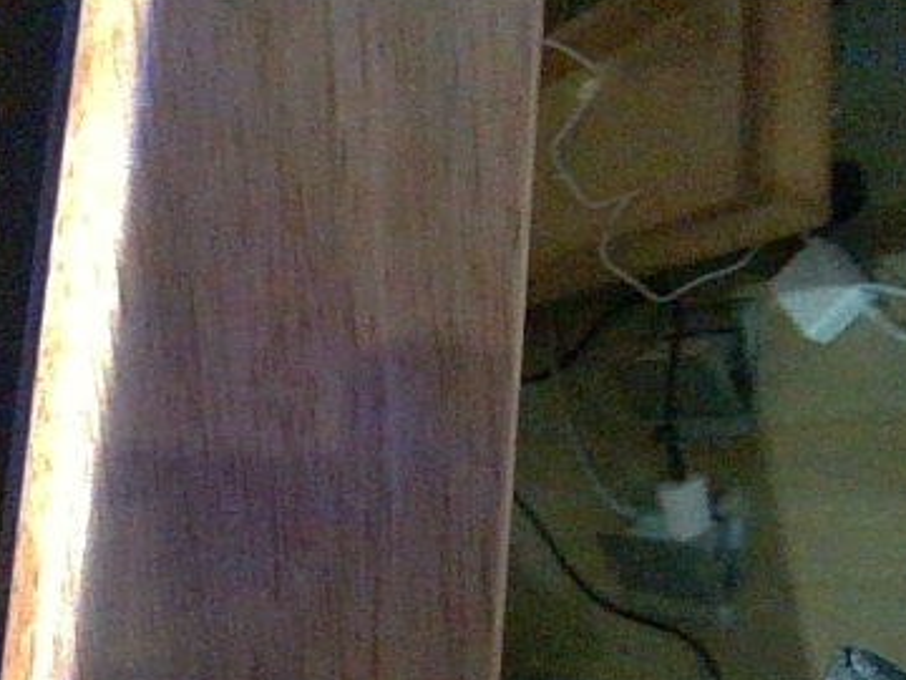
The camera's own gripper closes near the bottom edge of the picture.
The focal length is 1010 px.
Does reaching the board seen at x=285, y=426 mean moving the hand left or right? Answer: left
